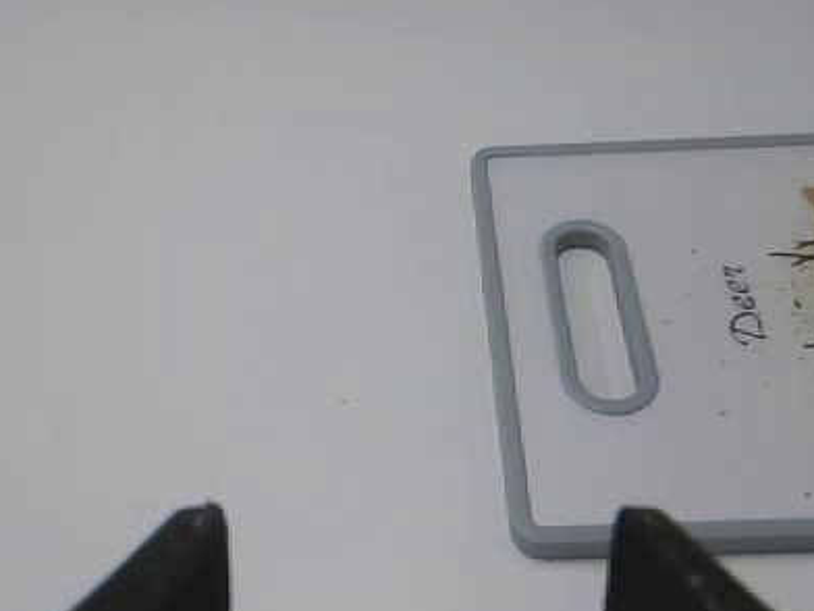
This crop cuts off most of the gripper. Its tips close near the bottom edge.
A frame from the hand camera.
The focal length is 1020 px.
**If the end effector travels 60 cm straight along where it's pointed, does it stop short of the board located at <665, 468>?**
No

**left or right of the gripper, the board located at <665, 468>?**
Right

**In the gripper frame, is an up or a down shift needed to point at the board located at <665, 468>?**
Down

